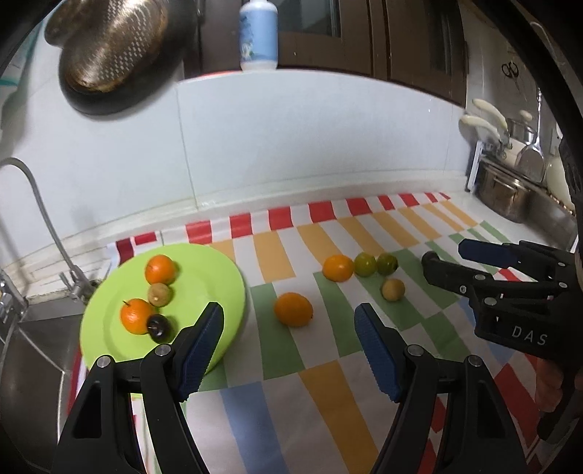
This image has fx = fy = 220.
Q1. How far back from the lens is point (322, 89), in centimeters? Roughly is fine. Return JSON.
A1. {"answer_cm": 29}

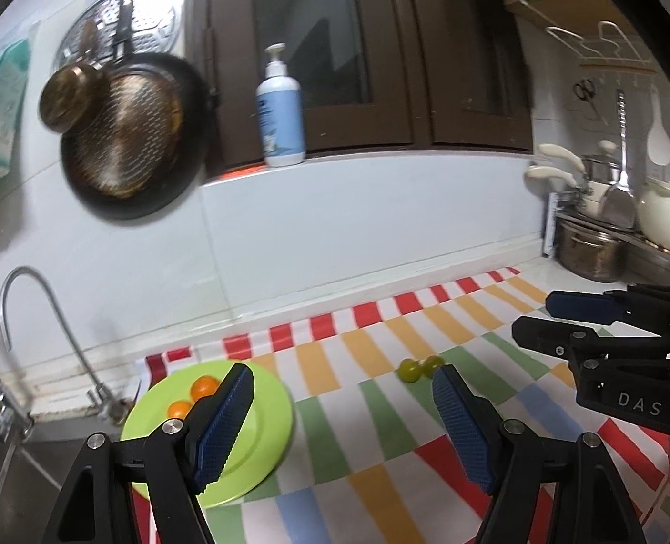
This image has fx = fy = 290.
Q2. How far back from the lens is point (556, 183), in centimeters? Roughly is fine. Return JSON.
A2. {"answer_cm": 58}

